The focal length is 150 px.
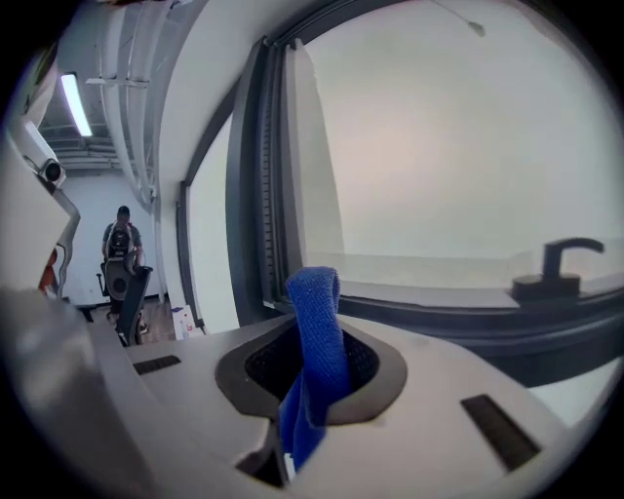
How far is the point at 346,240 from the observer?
0.796ft

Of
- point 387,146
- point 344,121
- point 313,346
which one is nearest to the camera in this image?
point 313,346

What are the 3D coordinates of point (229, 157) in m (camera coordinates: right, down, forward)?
(-0.187, -0.195, 0.270)

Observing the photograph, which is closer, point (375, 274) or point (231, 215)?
point (375, 274)

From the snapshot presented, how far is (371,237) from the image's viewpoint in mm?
216

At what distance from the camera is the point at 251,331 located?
74mm

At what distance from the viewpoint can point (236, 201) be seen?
0.245m

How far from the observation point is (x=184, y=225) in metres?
1.357

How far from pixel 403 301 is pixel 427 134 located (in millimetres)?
232

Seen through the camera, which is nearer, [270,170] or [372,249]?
[372,249]

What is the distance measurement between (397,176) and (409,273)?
14.0cm

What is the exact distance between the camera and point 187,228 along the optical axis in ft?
4.496

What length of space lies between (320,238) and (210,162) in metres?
1.016

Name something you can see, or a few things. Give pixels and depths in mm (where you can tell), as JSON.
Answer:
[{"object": "backpack", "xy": [123, 239]}, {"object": "blue cloth", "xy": [314, 352], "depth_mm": 65}, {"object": "handle", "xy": [553, 261]}]

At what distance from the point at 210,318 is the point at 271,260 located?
1.354 m

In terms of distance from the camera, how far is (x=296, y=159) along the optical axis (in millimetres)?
285

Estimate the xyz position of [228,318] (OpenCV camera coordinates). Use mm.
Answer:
(-475, 405, 699)

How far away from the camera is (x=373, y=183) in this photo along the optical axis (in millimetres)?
207
